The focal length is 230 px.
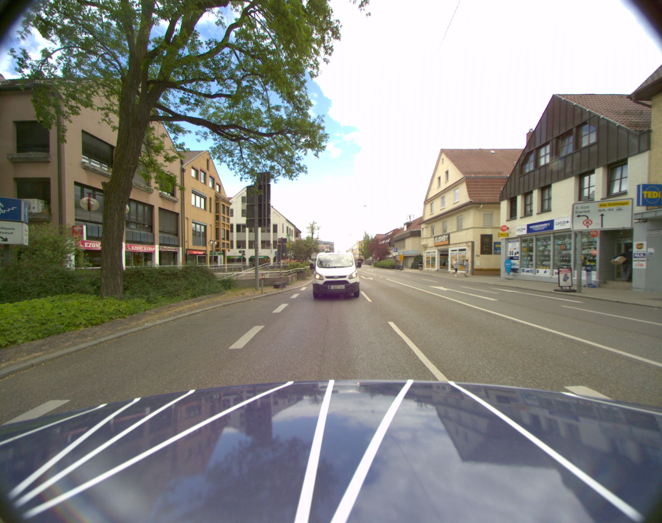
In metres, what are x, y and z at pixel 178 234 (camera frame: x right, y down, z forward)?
(-15.35, -2.95, 23.14)

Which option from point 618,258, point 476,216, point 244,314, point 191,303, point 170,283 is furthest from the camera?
point 476,216

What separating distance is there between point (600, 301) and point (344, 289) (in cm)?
1020

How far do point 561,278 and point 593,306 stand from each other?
109 inches

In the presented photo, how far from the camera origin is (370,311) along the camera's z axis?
763 centimetres

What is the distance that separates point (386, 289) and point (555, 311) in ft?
23.1

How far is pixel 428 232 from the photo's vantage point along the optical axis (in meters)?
33.3

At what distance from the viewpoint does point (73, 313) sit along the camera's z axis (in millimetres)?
5426

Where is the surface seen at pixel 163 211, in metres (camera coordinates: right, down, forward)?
(-15.42, -4.80, 21.28)

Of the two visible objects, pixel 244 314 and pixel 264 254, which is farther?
pixel 264 254

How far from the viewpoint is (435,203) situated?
31.4m

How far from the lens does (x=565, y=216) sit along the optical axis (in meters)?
13.8

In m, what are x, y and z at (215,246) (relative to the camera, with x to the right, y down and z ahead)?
(-15.17, -2.25, 30.20)

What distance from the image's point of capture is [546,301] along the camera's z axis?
9.31 meters

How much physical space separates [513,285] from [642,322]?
950 cm

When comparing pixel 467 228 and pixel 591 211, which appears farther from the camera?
pixel 467 228

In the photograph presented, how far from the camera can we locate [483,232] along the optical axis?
22.7 metres

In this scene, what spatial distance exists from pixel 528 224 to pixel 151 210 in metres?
29.4

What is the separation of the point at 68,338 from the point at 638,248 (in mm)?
20066

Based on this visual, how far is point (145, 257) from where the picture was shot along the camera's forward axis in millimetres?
22066

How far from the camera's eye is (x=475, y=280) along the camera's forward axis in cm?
1882

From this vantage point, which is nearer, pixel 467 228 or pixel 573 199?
pixel 573 199

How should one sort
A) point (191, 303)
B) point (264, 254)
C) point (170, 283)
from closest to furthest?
point (191, 303) < point (170, 283) < point (264, 254)
